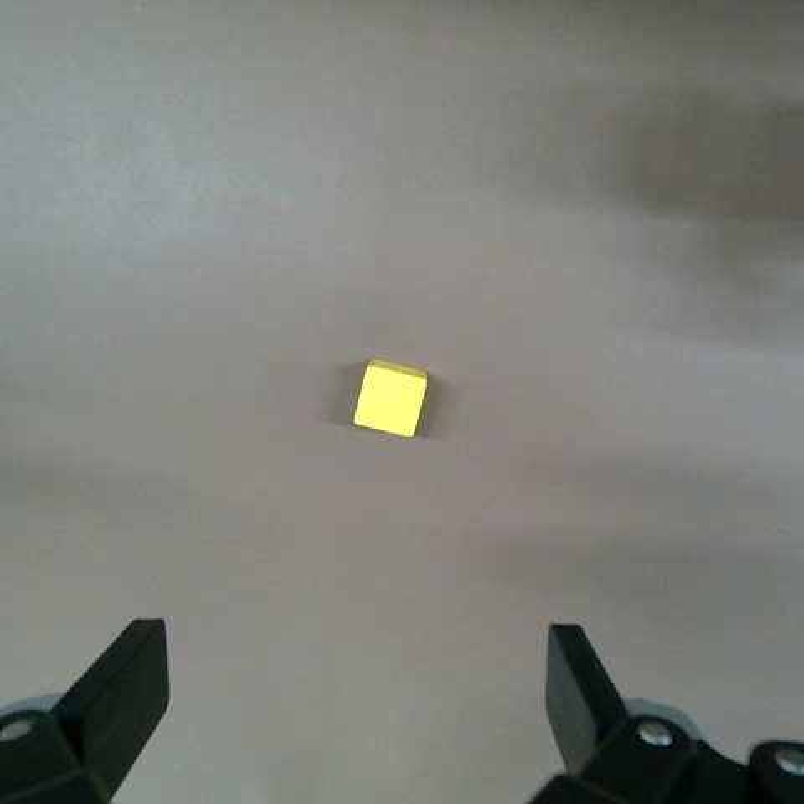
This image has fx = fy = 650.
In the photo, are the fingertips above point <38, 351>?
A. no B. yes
A. no
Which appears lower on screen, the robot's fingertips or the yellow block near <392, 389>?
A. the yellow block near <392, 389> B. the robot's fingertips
B. the robot's fingertips
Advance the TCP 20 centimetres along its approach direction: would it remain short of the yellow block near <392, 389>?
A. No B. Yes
B. Yes
